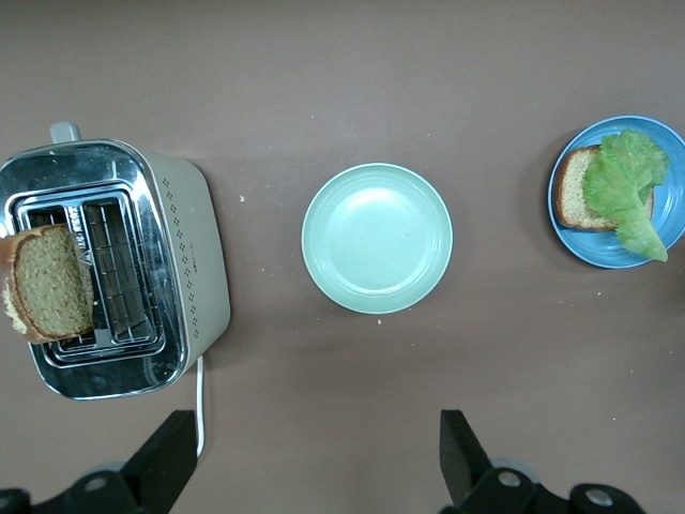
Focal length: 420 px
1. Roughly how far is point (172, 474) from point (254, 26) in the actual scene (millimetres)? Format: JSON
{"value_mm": 551}
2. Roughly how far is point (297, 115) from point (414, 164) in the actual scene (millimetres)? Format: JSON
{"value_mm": 169}
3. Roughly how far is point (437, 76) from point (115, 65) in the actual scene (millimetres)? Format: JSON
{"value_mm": 422}
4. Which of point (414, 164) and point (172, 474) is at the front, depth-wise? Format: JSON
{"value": "point (172, 474)"}
